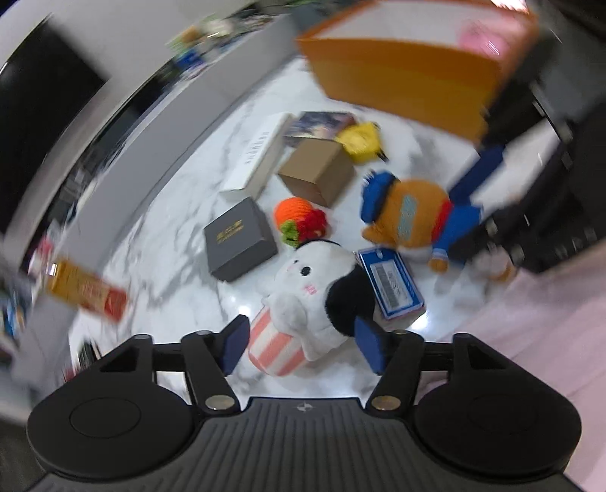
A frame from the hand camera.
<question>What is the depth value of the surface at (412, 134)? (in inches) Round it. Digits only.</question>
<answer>12</answer>
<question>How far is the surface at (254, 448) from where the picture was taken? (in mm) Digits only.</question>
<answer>44</answer>
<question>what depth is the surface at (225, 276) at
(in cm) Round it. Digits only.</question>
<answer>30</answer>
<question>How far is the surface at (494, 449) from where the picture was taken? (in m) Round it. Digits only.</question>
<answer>0.04</answer>
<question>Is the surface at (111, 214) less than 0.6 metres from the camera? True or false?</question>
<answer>false</answer>
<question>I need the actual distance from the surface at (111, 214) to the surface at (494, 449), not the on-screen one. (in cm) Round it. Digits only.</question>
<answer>181</answer>
